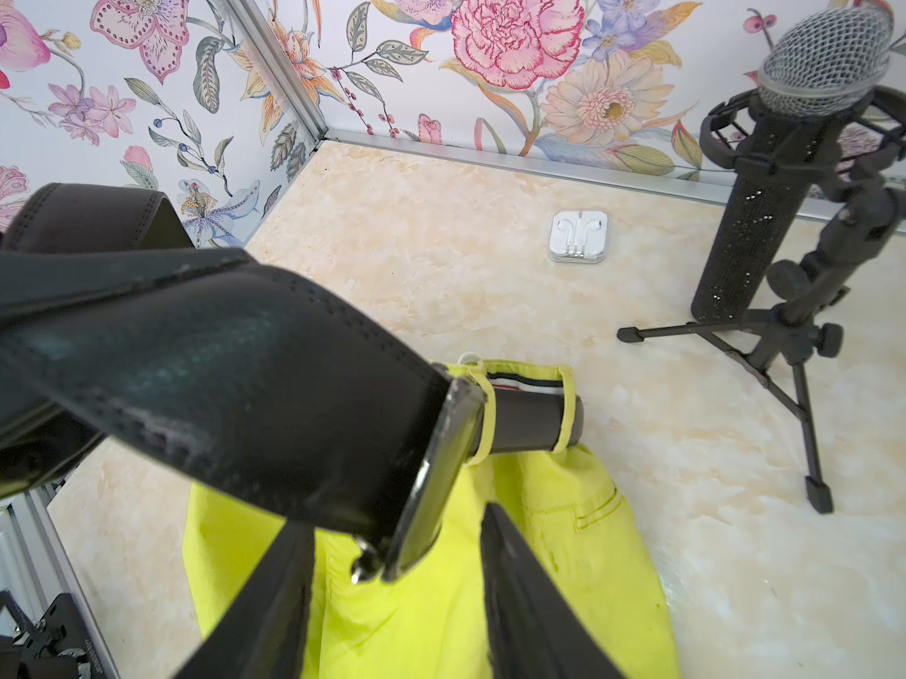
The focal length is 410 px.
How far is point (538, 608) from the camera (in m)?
0.064
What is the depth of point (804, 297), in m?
0.236
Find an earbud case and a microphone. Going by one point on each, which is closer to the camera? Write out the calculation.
Earbud case: at (578, 236), depth ≈ 45.0 cm
Microphone: at (770, 204), depth ≈ 26.8 cm
Comparison: 26.8 < 45.0
Closer to the camera: microphone
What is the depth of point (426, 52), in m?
0.528
